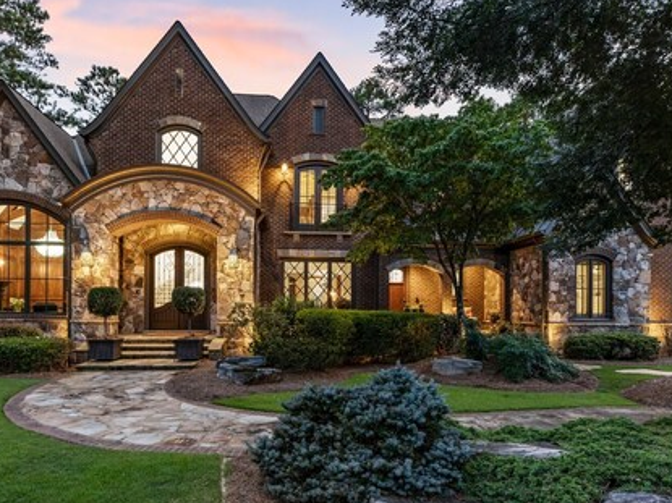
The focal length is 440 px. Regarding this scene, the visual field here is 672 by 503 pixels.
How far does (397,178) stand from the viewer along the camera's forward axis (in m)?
8.81

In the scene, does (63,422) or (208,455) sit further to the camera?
(63,422)

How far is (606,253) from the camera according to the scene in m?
13.6

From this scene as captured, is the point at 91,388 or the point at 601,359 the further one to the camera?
the point at 601,359

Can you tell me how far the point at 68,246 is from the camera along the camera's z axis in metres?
11.8

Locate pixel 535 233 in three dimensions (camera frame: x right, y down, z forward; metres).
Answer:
(5.68, -0.46, 12.87)

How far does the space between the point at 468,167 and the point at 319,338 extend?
4.43 m

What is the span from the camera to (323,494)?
2835 mm

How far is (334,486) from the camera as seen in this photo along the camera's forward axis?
2.83 metres

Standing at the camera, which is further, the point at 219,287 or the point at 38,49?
the point at 38,49

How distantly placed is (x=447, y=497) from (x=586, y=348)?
11232 mm

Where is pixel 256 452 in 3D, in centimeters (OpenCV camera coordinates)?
(-63, 159, 338)

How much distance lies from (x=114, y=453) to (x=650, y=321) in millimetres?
15316

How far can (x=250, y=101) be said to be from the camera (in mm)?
18491

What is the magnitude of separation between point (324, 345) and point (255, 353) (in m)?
1.53

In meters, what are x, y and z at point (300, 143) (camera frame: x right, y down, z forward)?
(-1.14, -3.37, 14.28)

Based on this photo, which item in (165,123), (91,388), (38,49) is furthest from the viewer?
(38,49)

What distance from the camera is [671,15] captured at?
4.71 metres

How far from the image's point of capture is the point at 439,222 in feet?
31.0

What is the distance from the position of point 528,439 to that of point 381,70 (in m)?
3.90

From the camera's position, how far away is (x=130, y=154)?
43.0 ft

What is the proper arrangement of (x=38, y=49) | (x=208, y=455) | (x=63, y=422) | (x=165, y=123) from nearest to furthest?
(x=208, y=455), (x=63, y=422), (x=165, y=123), (x=38, y=49)

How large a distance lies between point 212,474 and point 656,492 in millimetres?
3224
